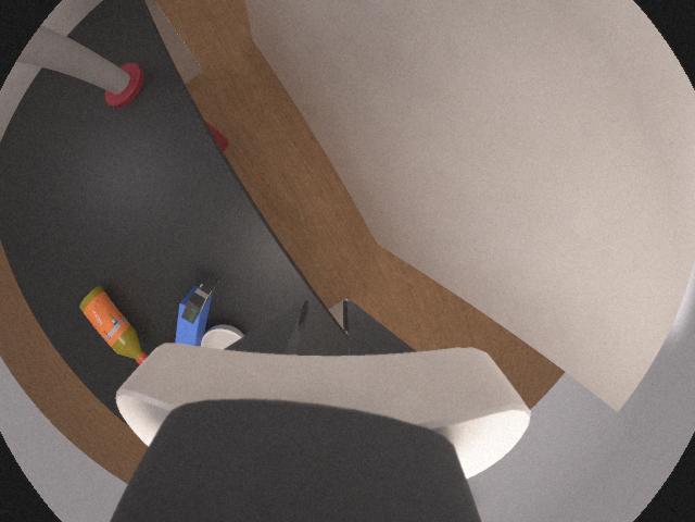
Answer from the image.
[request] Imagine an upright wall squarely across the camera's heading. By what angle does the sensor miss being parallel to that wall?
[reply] ~69 degrees
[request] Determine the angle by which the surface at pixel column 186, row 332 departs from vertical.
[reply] ~90 degrees
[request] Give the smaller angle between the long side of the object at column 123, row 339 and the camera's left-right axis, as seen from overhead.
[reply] ~56 degrees
